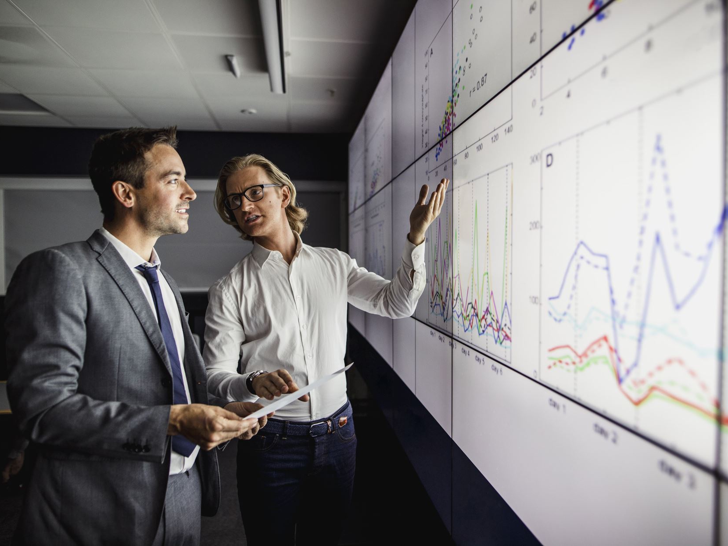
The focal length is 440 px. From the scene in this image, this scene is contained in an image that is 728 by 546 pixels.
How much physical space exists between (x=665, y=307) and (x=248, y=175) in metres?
1.25

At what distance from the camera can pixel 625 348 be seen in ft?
2.12

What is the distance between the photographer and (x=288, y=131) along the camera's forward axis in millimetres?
4658

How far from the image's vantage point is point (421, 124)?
174 centimetres

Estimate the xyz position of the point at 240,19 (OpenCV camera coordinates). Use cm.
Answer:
(-66, -135, 240)

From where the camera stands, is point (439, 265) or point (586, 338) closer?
point (586, 338)

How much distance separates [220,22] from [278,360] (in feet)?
6.52

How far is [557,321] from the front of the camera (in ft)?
2.70

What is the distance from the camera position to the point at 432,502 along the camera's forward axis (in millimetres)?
1646

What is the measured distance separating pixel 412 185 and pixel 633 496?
54.2 inches

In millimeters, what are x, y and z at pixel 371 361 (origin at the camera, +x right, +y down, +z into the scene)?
(50, 599, 2994)

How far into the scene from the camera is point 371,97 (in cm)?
328

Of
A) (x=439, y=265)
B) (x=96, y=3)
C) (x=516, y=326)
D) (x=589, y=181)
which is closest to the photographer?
(x=589, y=181)

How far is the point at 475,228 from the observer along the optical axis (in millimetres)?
1218

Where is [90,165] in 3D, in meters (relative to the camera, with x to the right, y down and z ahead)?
(-0.73, -0.29, 1.22)

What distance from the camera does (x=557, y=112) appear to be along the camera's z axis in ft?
2.67

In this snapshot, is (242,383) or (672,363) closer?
(672,363)

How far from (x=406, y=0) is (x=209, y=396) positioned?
80.9 inches

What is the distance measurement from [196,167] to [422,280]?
3.92 metres

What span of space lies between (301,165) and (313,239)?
806 mm

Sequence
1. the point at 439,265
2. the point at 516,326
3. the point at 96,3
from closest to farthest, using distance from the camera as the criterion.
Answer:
the point at 516,326 → the point at 439,265 → the point at 96,3

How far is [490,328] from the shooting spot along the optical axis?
112 cm

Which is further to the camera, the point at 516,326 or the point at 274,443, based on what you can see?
the point at 274,443
